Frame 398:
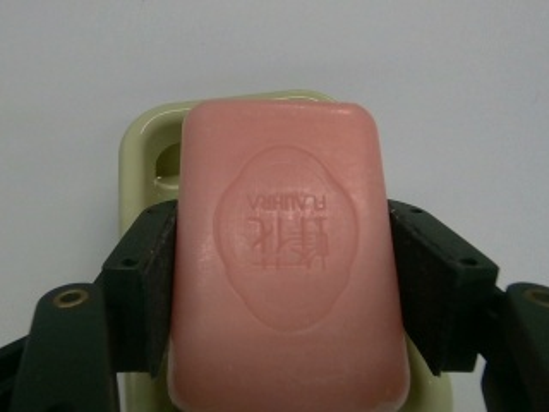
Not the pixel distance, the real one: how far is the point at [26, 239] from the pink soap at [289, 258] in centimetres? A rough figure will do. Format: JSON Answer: {"result_cm": 12}
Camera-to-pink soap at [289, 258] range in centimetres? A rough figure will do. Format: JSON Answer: {"result_cm": 8}
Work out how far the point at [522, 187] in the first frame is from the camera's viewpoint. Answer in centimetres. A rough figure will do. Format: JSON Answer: {"result_cm": 17}
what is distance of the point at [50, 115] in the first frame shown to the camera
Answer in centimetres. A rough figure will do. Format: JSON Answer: {"result_cm": 16}
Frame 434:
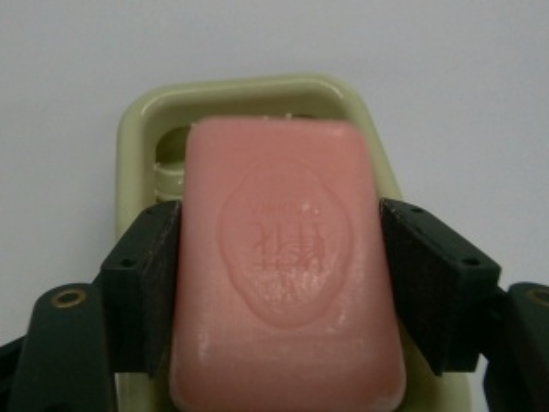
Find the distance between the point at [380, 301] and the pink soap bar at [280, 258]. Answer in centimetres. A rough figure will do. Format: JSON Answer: {"result_cm": 2}
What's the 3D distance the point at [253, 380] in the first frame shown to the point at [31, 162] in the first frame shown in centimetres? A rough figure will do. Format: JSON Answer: {"result_cm": 14}
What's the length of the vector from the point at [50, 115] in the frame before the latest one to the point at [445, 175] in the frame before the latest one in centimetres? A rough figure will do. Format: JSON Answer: {"result_cm": 18}
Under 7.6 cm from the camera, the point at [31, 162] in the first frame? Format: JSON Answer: {"result": false}
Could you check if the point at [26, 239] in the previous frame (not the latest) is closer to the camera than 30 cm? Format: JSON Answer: {"result": true}
